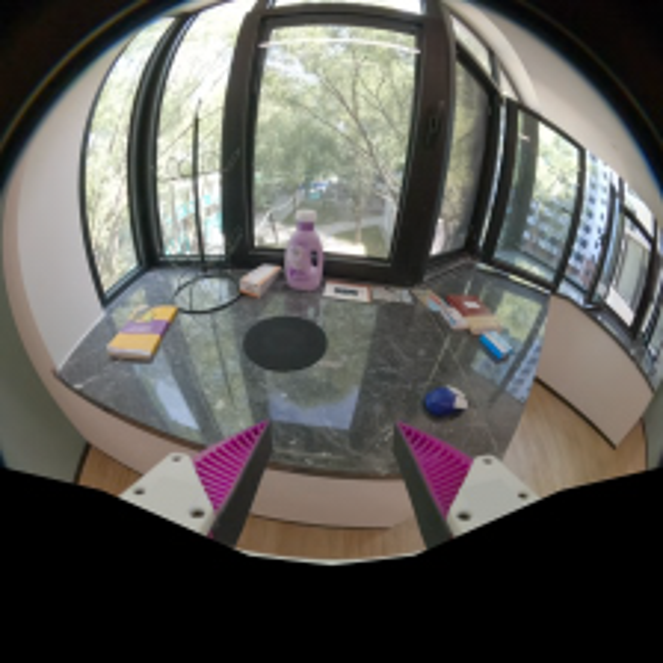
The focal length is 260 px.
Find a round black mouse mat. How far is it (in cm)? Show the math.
Location: (285, 344)
Opposite edges: (244, 344), (327, 344)
Apparent span = 327 − 244 = 83 px
Real span ≈ 21.6 cm
Depth = focal length × real span ÷ apparent span = 260 × 21.6 ÷ 83 = 67.7 cm
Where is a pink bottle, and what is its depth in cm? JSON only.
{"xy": [303, 253], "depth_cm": 80.5}
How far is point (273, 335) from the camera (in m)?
0.683
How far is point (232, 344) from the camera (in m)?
0.638
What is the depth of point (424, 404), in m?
0.537
